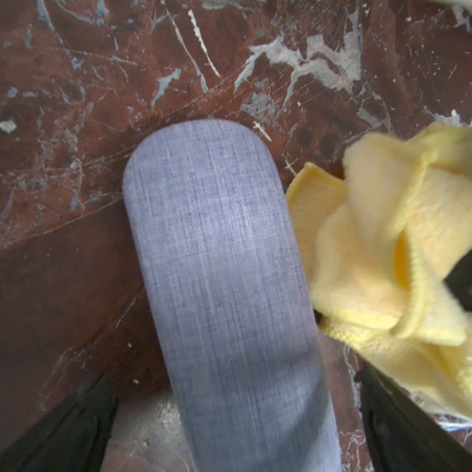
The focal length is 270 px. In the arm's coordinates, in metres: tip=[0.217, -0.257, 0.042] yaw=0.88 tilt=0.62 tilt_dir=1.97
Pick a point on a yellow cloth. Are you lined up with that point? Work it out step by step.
Yellow cloth: pixel (387, 227)
Spot straight below the gripper: (236, 384)
Error right in the picture ≈ 0.045 m
Error up in the picture ≈ 0.052 m
Picture right, in the arm's axes = (cos(yaw), sin(yaw)) = (cos(0.88), sin(0.88)) = (0.637, 0.771)
Picture up, in the arm's axes = (-sin(yaw), cos(yaw)) = (-0.771, 0.637)
Move = error right × picture right + error up × picture up = 0.045 × (0.637, 0.771) + 0.052 × (-0.771, 0.637) = (-0.011, 0.068) m
New position = tip + move = (0.217, -0.257) + (-0.011, 0.068) = (0.206, -0.189) m
Length of the move = √((-0.011)² + 0.068²) = 0.069 m
Lined up (within 0.02 m)? 0.069 ≥ 0.02, so no
